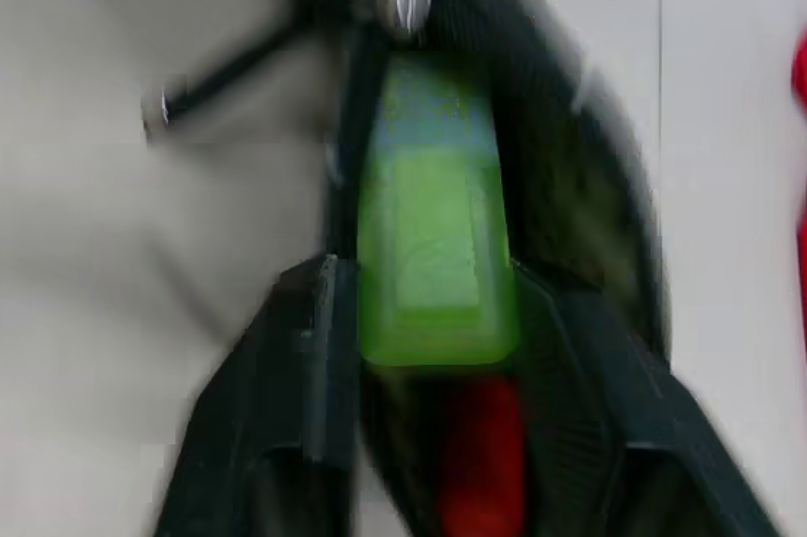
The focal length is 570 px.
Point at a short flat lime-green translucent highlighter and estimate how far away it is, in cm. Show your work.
Pixel: (431, 227)
Edge pixels: (359, 213), (503, 209)
Size in pixels = sqrt((503 - 359)^2 + (213 - 209)^2) = 144 px
Physical size ≈ 2.4 cm
Distance = focal length * physical size / size in pixels = 570 * 2.4 / 144 = 9.5 cm
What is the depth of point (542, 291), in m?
0.081
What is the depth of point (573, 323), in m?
0.072
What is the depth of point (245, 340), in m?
0.071
